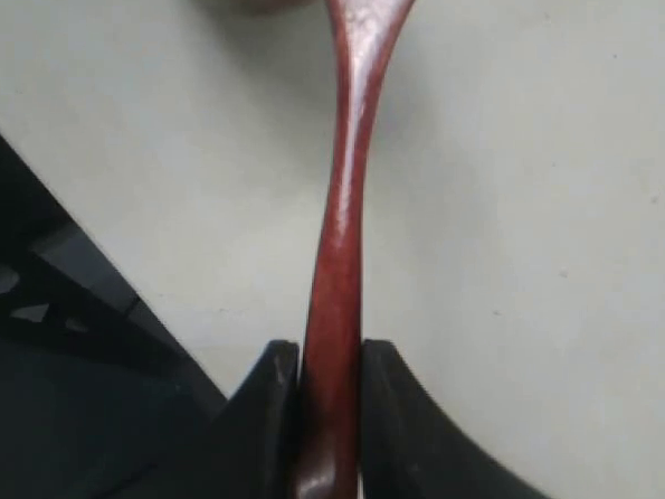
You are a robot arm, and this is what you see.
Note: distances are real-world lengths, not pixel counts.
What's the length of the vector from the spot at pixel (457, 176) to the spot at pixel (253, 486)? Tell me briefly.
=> Estimated: 20.7 centimeters.
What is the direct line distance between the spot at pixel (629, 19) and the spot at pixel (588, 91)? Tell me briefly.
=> roughly 3.4 centimeters
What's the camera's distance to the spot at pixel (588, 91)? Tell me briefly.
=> Somewhere near 24.9 centimeters.
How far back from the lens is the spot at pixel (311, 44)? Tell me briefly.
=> Depth: 22.4 centimeters.
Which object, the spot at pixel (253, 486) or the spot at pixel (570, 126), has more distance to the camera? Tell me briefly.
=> The spot at pixel (570, 126) is deeper.
